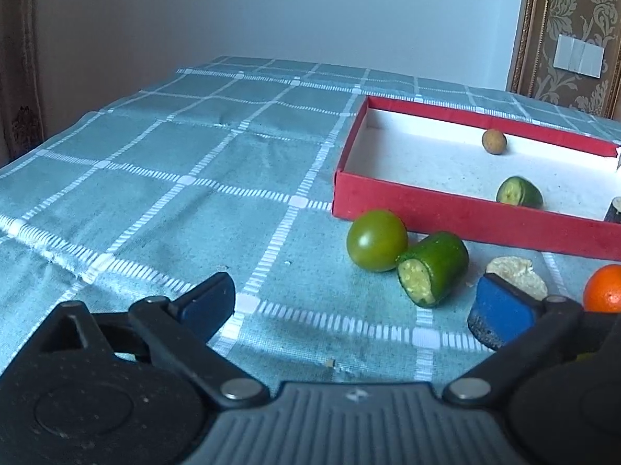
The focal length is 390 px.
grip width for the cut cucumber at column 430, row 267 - 39 mm.
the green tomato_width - 30 mm.
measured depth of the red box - 343 mm.
